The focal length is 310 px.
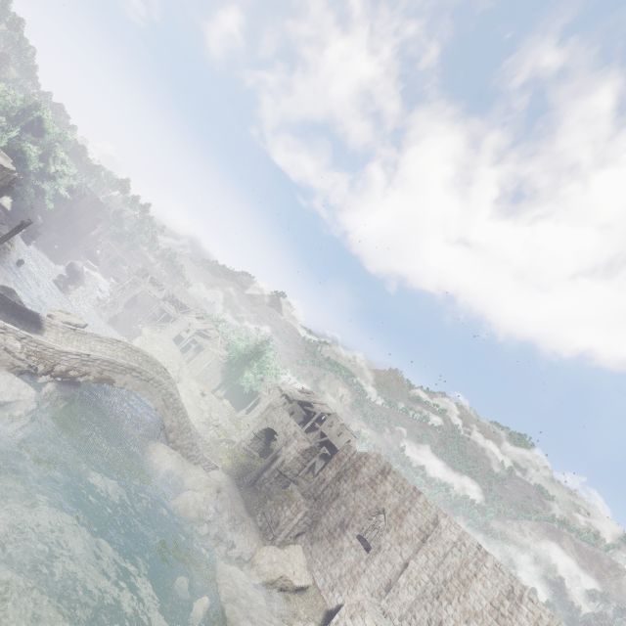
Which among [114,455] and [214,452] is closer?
[114,455]

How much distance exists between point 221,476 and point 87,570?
1411 cm

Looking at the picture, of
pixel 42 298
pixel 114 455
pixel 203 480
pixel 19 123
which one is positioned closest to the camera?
pixel 114 455

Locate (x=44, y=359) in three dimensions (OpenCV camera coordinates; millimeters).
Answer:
(-15508, 2683, 18078)

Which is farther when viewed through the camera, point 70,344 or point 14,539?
point 70,344

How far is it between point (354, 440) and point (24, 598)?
39281mm

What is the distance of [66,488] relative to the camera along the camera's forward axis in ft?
49.9

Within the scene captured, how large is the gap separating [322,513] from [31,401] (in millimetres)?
21411

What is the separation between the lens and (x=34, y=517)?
12.8 metres

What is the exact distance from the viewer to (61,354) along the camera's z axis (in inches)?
728

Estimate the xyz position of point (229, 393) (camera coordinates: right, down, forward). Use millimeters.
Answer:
(-15706, 15155, 58781)

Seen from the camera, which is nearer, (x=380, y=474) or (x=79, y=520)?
(x=79, y=520)

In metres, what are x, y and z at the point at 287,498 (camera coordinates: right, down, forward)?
(-2.08, 14.86, 25.09)

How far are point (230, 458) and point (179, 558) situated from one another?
13.9 m

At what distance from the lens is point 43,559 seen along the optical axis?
38.1ft

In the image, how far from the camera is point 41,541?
12.3 meters

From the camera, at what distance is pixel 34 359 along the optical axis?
58.5ft

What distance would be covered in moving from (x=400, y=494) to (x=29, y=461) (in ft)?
74.3

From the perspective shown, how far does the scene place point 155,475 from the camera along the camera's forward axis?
71.2 ft

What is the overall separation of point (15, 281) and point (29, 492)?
23.7 meters

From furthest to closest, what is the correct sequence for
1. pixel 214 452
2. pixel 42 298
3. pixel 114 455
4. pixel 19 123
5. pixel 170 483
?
pixel 19 123 > pixel 42 298 > pixel 214 452 > pixel 170 483 > pixel 114 455

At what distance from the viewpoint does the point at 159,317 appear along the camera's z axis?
78.8 metres

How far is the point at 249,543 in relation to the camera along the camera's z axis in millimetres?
21609
